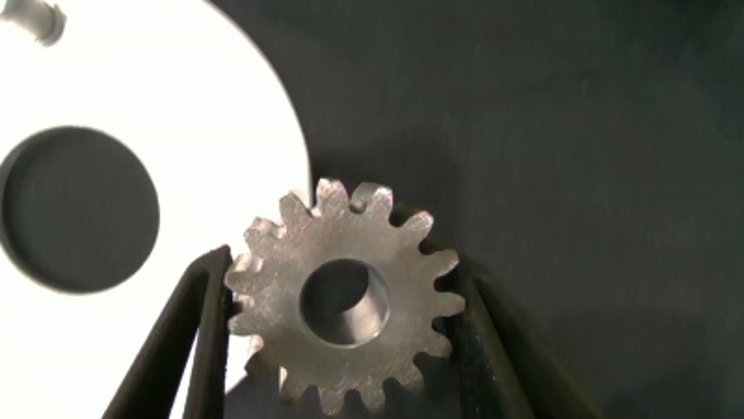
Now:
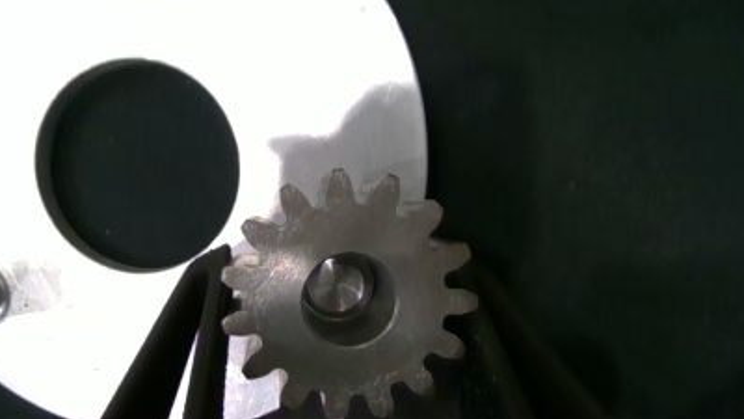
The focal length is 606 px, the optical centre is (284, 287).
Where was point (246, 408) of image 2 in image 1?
hidden
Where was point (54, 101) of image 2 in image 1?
[5, 161]
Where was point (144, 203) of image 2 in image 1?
[82, 244]
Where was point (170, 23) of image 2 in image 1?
[101, 97]
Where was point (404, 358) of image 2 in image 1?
moved
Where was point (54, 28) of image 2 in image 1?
[4, 101]
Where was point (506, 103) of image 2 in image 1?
[376, 159]
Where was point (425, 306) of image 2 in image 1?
moved
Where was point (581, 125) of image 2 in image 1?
[435, 176]
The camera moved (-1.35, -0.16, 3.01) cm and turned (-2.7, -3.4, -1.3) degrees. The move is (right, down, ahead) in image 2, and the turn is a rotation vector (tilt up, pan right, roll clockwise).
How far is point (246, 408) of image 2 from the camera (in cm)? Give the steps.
In image 1: hidden, so can't triangulate
Estimated depth ≈ 15.1 cm
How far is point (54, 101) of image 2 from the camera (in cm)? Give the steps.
In image 1: (5, 161)
Lens distortion: small
With the camera's turn undone = (5, 161) rotated by (2.7, 3.4, 1.3) degrees = (48, 129)
Shift in y = 129 - 101 = 28 px
Pixels from centre = 129 - 287 = -158 px
Depth = (focal length × move down - pixels from centre × move ahead) / shift = (606 × (-0.16) - (-158) × 3.01) / 28 = (-96.96 - (-475.58)) / 28 = 378.62 / 28 = 13.5 cm
